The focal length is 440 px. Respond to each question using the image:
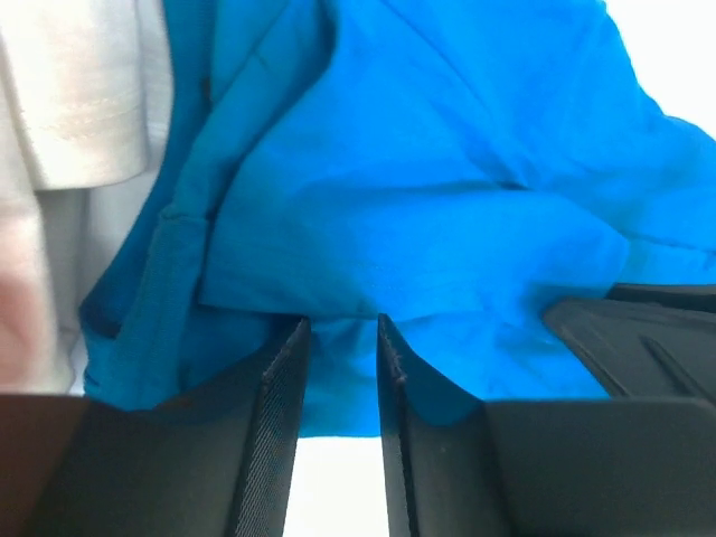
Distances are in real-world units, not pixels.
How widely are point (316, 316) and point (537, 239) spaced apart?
0.327ft

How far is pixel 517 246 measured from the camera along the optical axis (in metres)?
0.181

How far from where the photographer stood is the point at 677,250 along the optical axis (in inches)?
10.01

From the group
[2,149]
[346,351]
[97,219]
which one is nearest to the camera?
[2,149]

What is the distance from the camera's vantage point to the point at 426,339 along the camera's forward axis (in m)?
0.183

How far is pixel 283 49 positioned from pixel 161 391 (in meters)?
0.104

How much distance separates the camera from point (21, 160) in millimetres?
90

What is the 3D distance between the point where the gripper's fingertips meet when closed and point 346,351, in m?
0.017

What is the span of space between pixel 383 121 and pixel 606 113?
0.140 metres

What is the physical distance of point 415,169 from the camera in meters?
0.161

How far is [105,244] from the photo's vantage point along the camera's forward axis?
0.130 meters

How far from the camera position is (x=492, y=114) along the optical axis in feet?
0.597

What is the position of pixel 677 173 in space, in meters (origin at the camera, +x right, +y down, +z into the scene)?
(0.188, -0.058, 0.256)

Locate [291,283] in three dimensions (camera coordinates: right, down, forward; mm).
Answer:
(-21, 3, 139)

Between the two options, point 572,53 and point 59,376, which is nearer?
point 59,376

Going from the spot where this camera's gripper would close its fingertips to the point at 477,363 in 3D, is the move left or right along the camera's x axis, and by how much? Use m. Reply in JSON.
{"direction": "right", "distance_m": 0.060}

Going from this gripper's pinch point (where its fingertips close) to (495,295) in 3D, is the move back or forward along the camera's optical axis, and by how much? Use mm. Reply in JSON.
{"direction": "forward", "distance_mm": 39}

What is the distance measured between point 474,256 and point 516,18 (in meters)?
0.098

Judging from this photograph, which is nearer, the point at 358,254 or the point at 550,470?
the point at 550,470

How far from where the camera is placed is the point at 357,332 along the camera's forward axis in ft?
0.523

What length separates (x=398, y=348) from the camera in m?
0.111

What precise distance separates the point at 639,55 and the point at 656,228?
9.6 centimetres

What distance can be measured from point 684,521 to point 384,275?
128 mm

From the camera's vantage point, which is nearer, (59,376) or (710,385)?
(59,376)

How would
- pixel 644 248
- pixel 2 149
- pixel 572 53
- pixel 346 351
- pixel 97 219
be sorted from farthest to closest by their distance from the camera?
1. pixel 644 248
2. pixel 572 53
3. pixel 346 351
4. pixel 97 219
5. pixel 2 149

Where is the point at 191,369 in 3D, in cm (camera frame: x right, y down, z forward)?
(-5.0, 2.9, 13.2)

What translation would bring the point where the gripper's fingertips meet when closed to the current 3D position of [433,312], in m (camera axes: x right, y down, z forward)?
(0.036, -0.001, 0.022)
